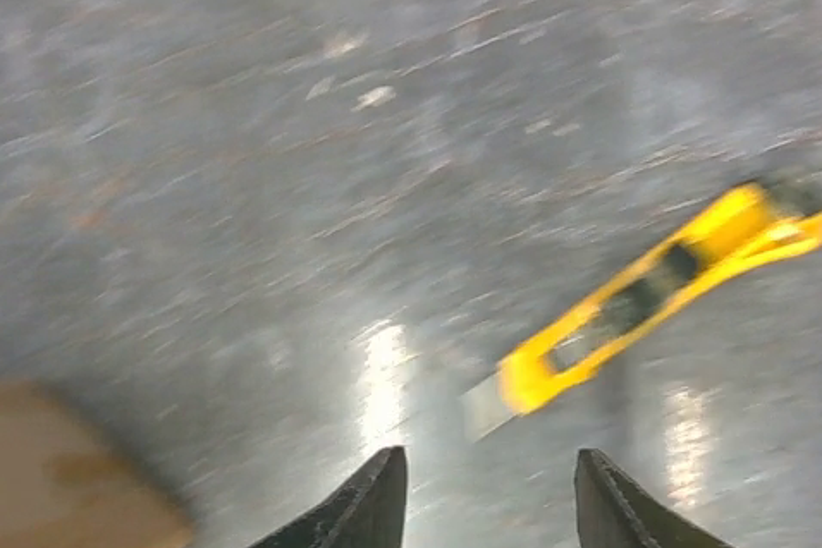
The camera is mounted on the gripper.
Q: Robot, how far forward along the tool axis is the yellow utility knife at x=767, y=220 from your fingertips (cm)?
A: approx. 11 cm
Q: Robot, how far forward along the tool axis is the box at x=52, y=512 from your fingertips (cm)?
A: approx. 3 cm
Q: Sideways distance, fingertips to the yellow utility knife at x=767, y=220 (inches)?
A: right by 4 in
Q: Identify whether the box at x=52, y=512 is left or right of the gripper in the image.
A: left
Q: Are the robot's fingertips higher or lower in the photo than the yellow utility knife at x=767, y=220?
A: lower
